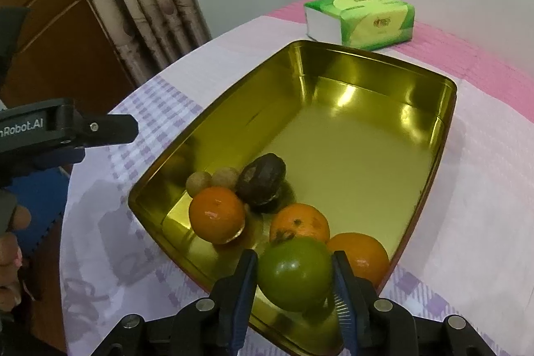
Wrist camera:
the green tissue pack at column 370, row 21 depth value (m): 0.259
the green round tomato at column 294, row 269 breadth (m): 0.032
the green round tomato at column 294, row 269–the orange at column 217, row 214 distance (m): 0.083
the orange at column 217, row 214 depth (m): 0.162
